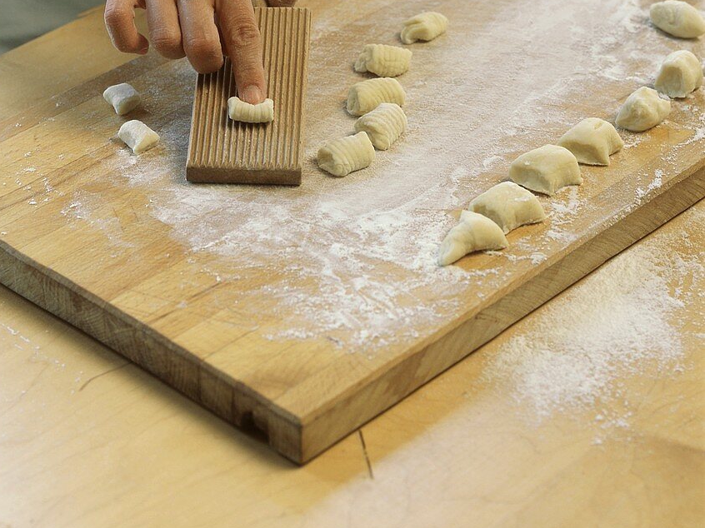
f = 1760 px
The wooden paddle with ridges at pixel (254,141) appears at a camera distance of 39.1 inches.
